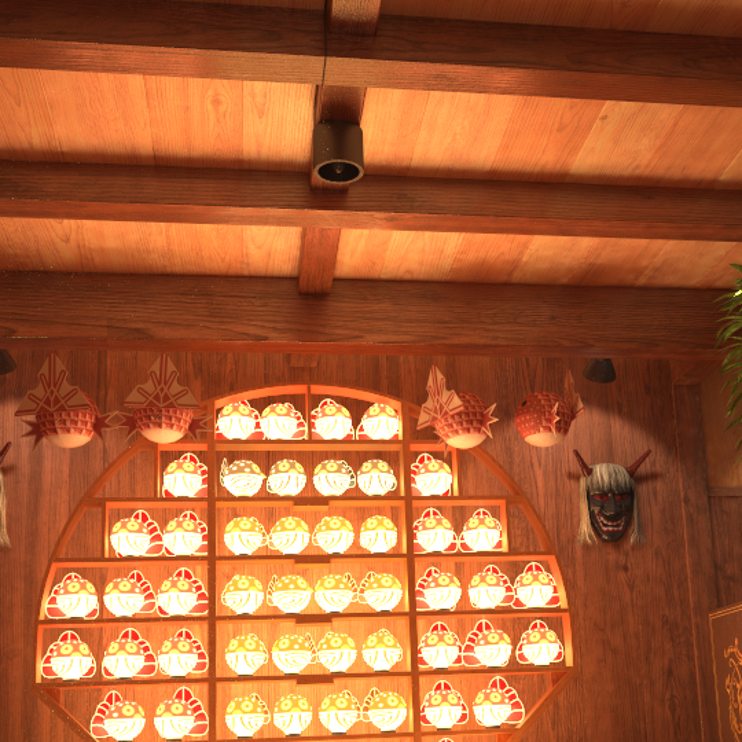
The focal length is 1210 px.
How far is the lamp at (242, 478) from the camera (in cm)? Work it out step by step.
Edges: (220, 478), (264, 478)
Physical size ≈ 16.7 cm
Size in pixels = 264 - 220 = 44 px
Distance from the camera = focal length * physical size / size in pixels = 1210 * 16.7 / 44 = 459.2 cm
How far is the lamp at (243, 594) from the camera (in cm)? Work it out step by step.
Edges: (221, 596), (265, 596)
Physical size ≈ 16.1 cm
Size in pixels = 265 - 221 = 44 px
Distance from the camera = focal length * physical size / size in pixels = 1210 * 16.1 / 44 = 442.8 cm
